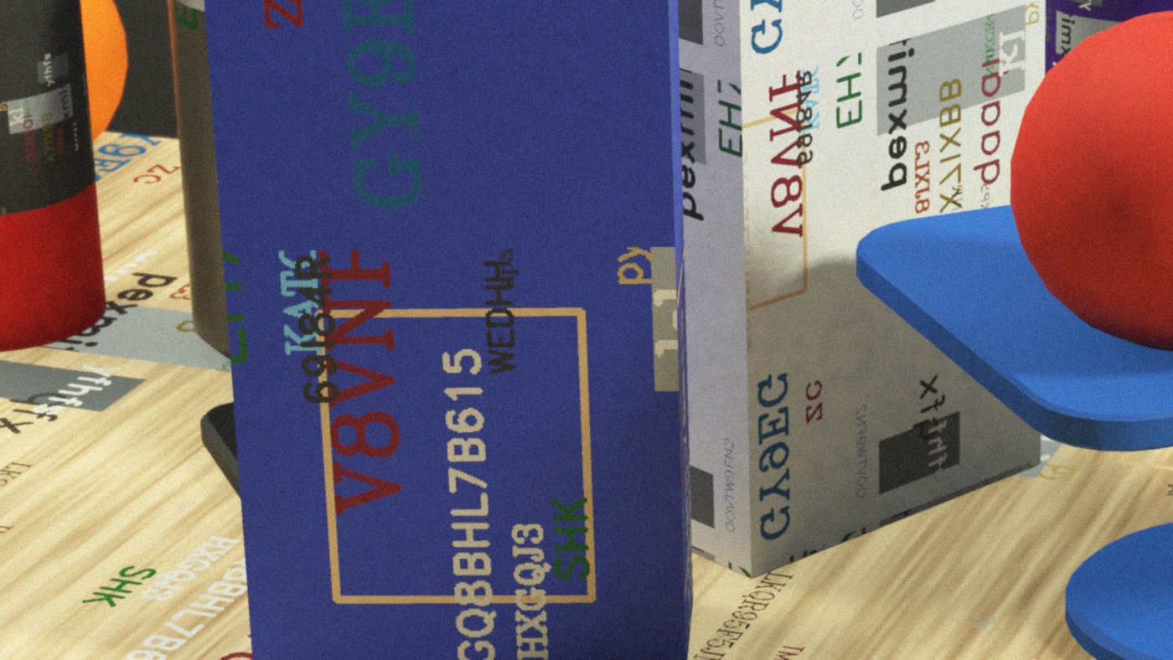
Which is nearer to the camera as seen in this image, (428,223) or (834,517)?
(428,223)

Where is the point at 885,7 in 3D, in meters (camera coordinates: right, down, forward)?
(0.069, -0.074, 0.864)

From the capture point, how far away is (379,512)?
830 millimetres

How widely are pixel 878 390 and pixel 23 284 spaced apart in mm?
268

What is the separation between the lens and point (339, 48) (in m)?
0.792

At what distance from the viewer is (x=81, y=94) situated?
104.0 cm

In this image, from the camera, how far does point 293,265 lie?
2.658 ft

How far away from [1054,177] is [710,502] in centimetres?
16.5

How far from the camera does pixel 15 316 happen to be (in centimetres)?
104.0

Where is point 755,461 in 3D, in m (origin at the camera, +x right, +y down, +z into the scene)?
(0.039, 0.031, 0.875)

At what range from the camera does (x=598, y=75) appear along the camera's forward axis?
79.0 centimetres

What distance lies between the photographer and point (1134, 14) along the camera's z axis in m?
0.935

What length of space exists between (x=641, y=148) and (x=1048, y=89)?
8.8 centimetres

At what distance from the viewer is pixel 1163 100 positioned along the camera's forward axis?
0.745 m

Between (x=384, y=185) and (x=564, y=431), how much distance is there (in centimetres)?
6.8

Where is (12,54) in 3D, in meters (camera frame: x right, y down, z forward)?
(-0.156, -0.075, 1.015)

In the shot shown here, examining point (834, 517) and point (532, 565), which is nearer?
point (532, 565)

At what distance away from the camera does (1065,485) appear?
931 millimetres

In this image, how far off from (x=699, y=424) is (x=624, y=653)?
0.232 feet

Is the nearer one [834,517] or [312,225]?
[312,225]

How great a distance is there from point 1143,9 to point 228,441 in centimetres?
25.5
